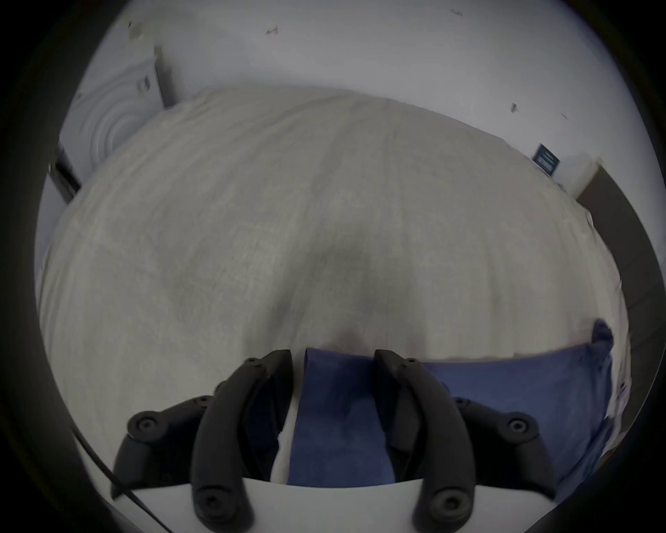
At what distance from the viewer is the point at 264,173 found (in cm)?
18.6

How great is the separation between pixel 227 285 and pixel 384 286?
0.369ft

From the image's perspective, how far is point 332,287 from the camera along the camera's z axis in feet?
0.439

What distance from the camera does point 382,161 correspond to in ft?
0.704

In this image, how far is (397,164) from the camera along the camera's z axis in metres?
0.215

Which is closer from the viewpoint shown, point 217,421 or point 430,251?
point 217,421

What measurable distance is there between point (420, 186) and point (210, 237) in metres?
0.221

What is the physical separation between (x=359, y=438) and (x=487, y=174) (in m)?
0.412

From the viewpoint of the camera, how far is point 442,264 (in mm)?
150

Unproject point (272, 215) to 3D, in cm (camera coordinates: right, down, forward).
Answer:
(-5.2, -4.4, 15.9)

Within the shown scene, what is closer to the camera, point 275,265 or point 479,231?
point 275,265

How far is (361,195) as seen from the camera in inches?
7.03

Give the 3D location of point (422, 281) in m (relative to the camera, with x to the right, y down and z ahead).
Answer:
(0.068, 0.011, 0.141)

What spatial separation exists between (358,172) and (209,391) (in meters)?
0.236

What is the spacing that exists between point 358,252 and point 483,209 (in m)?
0.190

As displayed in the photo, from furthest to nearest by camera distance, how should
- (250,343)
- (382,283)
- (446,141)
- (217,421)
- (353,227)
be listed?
(446,141), (353,227), (382,283), (250,343), (217,421)

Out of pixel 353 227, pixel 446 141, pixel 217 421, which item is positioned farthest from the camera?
pixel 446 141

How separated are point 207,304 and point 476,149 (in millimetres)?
551

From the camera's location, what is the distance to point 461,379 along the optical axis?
4.43 inches

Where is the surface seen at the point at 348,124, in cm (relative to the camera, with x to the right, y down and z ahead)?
(2.4, -23.8, 27.1)

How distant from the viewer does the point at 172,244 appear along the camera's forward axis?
14.0 centimetres

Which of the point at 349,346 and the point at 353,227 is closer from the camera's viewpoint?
the point at 349,346

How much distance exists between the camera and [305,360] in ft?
0.378
